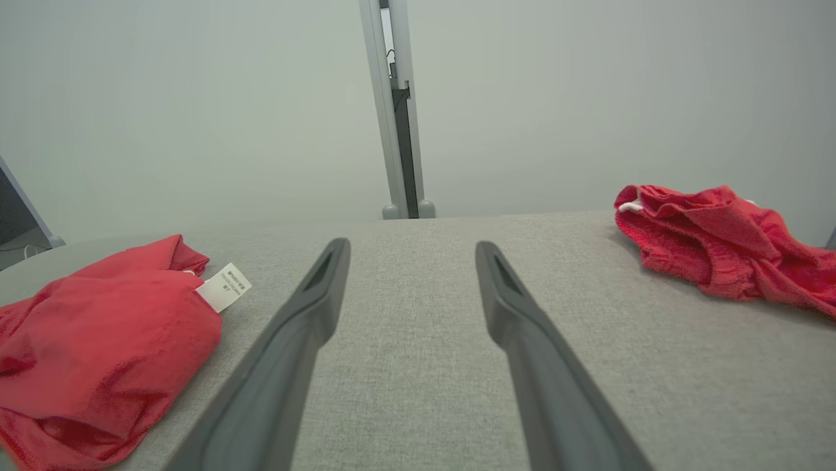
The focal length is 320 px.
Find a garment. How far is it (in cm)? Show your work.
Position in the image: (715, 241)
Opposite edges: (718, 295), (738, 197)
Size in the image = sqrt((738 - 718)**2 + (295 - 197)**2) = 100 px
Real size ~ 7.1 cm
Distance from the camera = focal length * real size / size in the image = 320 * 7.1 / 100 = 22.7 cm
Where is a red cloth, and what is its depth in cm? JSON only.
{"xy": [108, 341], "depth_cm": 17.7}
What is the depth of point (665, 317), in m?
0.219
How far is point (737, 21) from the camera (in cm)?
50.6
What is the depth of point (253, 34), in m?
0.587
